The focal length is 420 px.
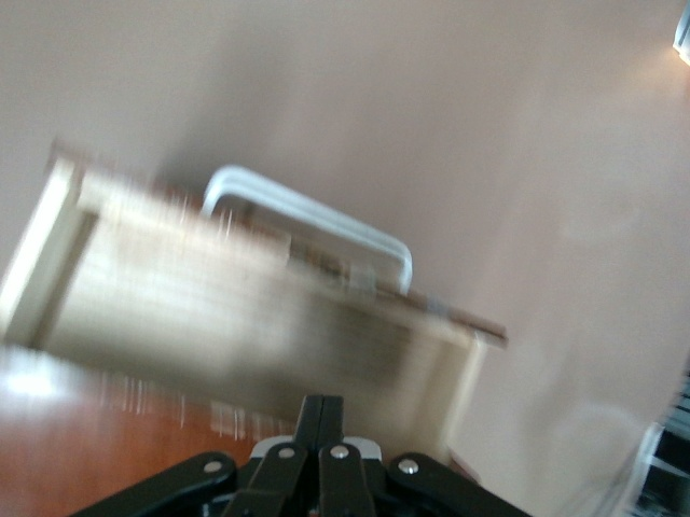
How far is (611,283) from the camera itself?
0.60m

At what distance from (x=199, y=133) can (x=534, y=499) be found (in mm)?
638

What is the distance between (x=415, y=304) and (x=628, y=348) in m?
0.48

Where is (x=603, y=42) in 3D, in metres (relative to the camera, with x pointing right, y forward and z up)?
(0.349, 0.567, 0.303)

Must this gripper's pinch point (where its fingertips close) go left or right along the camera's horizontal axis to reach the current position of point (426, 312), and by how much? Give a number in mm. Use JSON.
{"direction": "right", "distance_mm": 70}

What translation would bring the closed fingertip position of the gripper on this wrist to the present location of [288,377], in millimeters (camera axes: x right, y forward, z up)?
(-43, 208, -40)

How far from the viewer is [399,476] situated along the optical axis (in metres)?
0.10

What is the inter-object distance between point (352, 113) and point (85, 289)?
0.32 m

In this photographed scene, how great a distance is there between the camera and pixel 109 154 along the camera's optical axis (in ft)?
1.30

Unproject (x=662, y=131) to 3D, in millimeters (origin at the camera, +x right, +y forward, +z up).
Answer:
(464, 611, 194)

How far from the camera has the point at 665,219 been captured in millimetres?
625

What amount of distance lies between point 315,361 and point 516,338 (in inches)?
12.20

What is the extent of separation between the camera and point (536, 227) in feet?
1.82

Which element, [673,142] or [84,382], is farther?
[673,142]

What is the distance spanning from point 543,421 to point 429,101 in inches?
17.97

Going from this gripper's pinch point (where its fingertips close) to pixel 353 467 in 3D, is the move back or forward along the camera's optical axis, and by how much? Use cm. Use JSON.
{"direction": "back", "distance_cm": 5.5}

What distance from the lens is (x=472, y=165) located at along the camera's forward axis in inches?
20.45

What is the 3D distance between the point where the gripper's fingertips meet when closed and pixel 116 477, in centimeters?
14.1

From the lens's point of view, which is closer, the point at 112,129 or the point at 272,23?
the point at 112,129

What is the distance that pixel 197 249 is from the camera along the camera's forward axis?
1.107 ft

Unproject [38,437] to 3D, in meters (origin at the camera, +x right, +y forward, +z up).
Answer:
(-0.159, 0.212, -0.090)

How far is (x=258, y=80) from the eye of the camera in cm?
43.6

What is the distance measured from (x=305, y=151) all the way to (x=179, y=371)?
257 millimetres

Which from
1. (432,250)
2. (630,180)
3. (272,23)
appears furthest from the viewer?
(630,180)

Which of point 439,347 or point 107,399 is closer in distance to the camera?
point 107,399

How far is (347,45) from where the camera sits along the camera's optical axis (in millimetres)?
462

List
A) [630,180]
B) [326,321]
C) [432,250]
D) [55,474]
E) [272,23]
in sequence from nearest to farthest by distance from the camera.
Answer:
[55,474] < [326,321] < [272,23] < [432,250] < [630,180]
